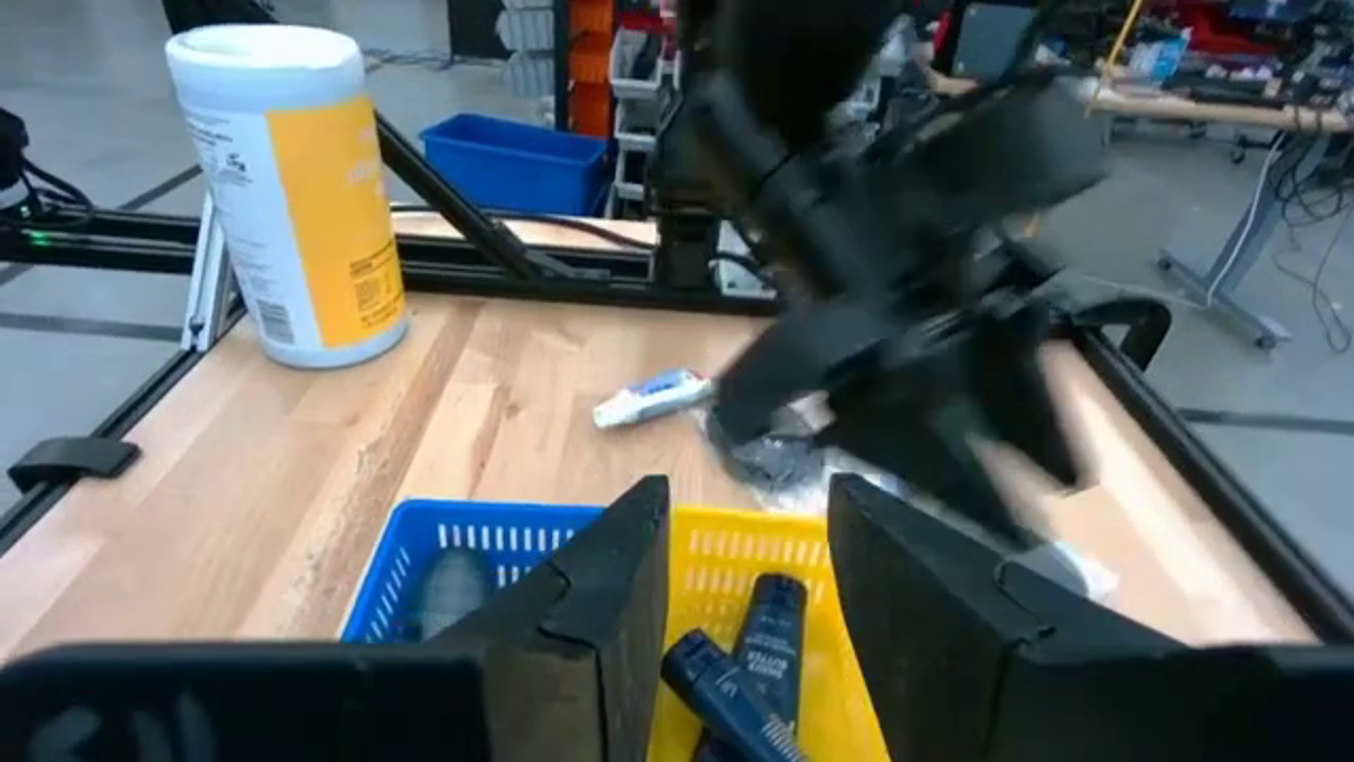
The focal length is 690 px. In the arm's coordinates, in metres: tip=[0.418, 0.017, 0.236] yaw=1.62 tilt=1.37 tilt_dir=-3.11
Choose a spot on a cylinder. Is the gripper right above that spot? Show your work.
Cylinder: at (269, 81)
Going straight down, the gripper lands: below the picture
Gap right in the picture: about -0.247 m
Gap up in the picture: about 0.339 m
Picture right, in the arm's axes = (cos(yaw), sin(yaw)) = (cos(1.62), sin(1.62)) = (-0.049, 0.999)
Picture up, in the arm's axes = (-sin(yaw), cos(yaw)) = (-0.999, -0.049)
Move = gap right * picture right + gap up * picture up = -0.247 * (-0.049, 0.999) + 0.339 * (-0.999, -0.049) = (-0.327, -0.263) m
Target = tip + move = (0.418, 0.017) + (-0.327, -0.263) = (0.091, -0.246) m
Length of the move = sqrt((-0.327)^2 + (-0.263)^2) = 0.420 m
Lined up (within 0.02 m)? 0.420 >= 0.02, so no
